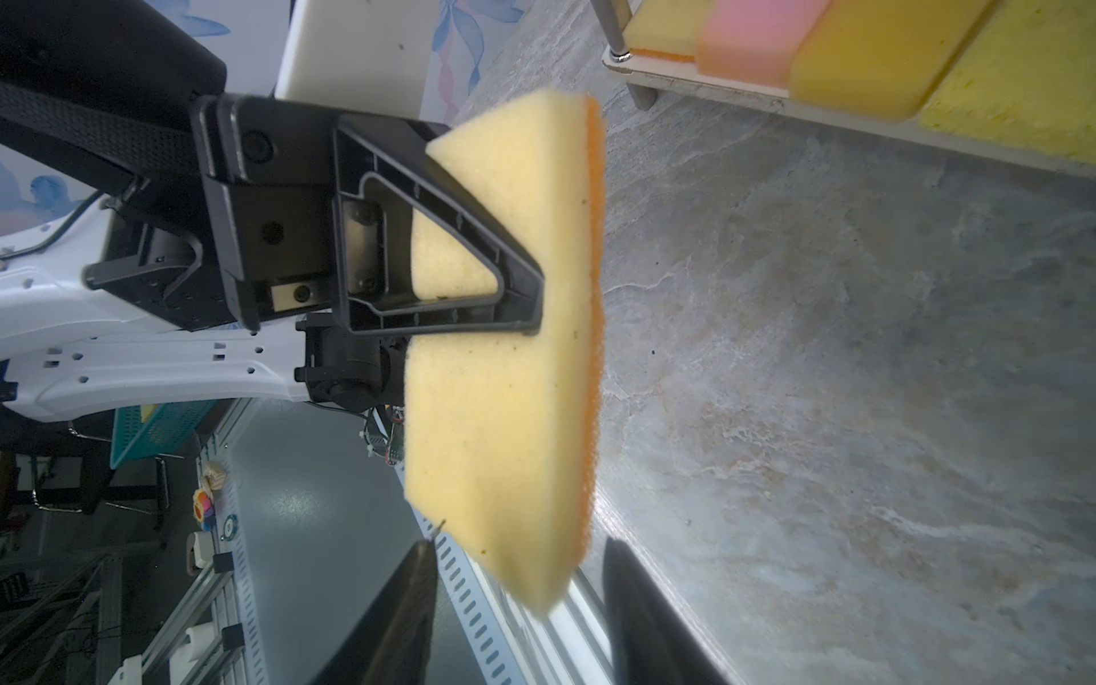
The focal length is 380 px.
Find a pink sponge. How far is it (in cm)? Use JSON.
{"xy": [755, 32], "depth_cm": 25.5}
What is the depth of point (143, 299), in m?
0.208
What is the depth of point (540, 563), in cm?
9.8
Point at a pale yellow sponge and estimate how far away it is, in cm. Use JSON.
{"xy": [664, 29], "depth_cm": 30.0}
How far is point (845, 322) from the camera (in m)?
0.271
